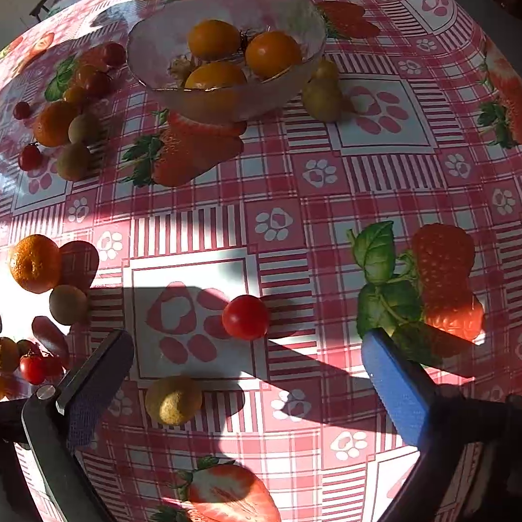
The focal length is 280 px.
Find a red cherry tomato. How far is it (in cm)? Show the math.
Position in the image: (247, 314)
Opposite edges: (222, 317), (269, 317)
Size in pixels = 269 − 222 = 47 px
True size ≈ 2.1 cm
Depth = focal length × true size ÷ size in pixels = 280 × 2.1 ÷ 47 = 12.5 cm
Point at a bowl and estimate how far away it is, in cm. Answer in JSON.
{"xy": [160, 47], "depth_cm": 15.8}
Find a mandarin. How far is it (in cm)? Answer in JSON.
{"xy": [36, 256], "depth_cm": 13.3}
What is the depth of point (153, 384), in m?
0.123
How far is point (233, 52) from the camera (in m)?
0.166
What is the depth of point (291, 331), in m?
0.135
